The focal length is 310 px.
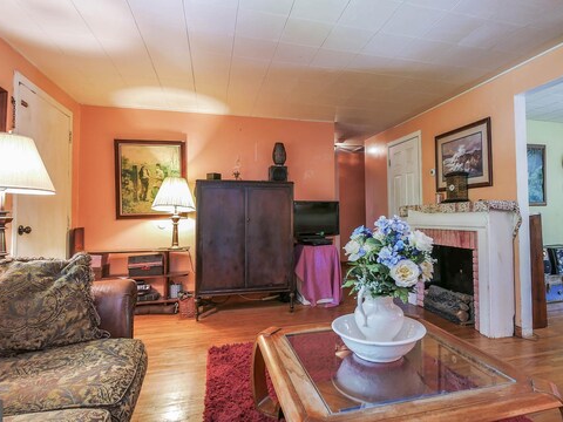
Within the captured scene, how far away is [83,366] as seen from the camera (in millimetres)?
1253

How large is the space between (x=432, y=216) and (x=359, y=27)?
2.07 meters

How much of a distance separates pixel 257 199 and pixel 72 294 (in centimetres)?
211

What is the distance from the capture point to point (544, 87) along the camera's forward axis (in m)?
2.35

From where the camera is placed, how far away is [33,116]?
9.38 feet

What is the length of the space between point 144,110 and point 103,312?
9.53 feet

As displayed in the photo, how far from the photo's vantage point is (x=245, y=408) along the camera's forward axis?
164 centimetres

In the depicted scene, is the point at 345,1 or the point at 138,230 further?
the point at 138,230

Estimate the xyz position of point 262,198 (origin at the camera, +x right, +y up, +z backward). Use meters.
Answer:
(-0.20, 0.14, -3.46)

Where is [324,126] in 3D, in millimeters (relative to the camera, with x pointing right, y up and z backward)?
(605, 1169, -4247)

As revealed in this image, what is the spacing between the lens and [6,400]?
1088mm

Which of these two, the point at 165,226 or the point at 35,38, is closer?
the point at 35,38

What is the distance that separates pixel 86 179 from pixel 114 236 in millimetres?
708

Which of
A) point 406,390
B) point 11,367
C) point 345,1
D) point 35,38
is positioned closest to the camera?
point 406,390

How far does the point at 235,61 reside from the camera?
2.64 metres

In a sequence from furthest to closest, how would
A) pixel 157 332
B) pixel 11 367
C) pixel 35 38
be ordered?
pixel 157 332 > pixel 35 38 > pixel 11 367

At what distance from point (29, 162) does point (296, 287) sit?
274 cm

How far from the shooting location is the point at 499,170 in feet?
8.93

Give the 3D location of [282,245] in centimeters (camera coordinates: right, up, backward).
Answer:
(2, -38, -348)

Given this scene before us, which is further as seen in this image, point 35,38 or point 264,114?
point 264,114

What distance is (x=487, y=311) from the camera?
253 cm

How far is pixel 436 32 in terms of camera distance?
82.4 inches

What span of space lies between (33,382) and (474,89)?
3.81 meters
